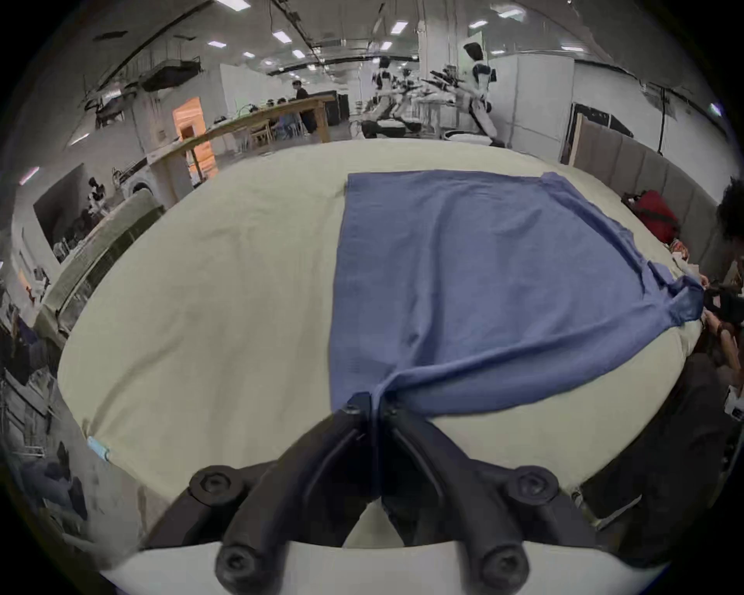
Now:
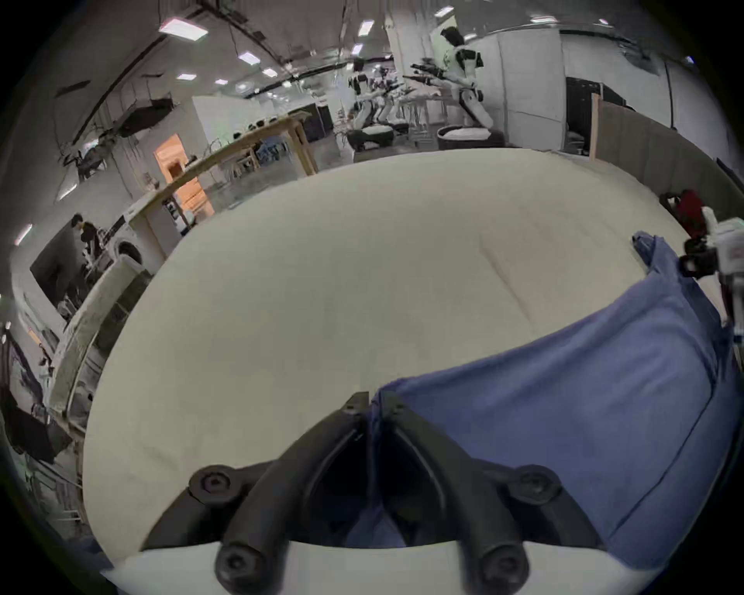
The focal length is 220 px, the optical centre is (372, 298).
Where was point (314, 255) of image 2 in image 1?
[339, 167]
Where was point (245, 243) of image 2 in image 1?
[285, 165]
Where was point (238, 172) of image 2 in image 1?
[250, 144]
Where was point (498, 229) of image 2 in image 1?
[452, 167]
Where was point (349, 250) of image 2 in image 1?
[361, 165]
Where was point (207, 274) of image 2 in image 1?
[254, 178]
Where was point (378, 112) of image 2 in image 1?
[395, 108]
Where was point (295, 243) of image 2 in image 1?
[326, 164]
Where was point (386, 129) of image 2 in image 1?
[399, 125]
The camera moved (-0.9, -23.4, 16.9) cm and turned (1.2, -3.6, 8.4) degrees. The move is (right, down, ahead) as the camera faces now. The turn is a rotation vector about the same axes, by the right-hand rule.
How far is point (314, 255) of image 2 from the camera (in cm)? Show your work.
Same point in image 1: (339, 167)
Lens distortion: too large to triangulate
Estimated depth: about 31.5 cm
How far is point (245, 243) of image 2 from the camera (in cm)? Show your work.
Same point in image 1: (285, 165)
Lens distortion: too large to triangulate
Estimated depth: about 42.0 cm
